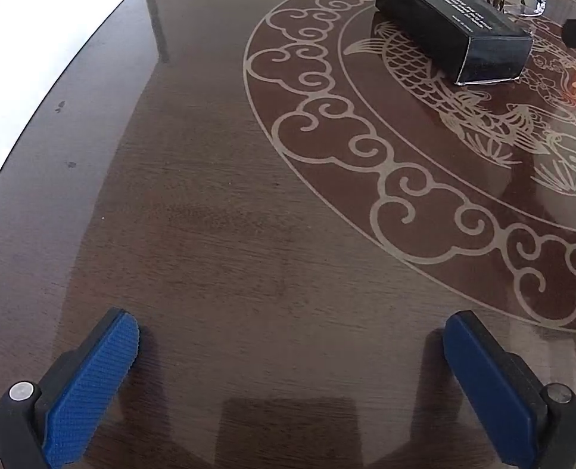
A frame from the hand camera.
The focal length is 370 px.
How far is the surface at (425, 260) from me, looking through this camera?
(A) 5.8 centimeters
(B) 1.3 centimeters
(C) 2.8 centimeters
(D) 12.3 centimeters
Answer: (D) 12.3 centimeters
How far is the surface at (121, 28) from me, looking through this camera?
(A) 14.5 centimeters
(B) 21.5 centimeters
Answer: (B) 21.5 centimeters
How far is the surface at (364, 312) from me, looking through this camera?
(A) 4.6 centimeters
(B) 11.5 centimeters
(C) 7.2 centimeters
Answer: (B) 11.5 centimeters
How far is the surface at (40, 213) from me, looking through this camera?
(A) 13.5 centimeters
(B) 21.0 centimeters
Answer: (A) 13.5 centimeters
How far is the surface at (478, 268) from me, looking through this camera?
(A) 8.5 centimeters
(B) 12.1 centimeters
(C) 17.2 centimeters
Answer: (B) 12.1 centimeters
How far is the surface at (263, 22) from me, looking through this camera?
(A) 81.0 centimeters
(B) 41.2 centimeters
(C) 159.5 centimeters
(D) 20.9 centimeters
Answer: (D) 20.9 centimeters
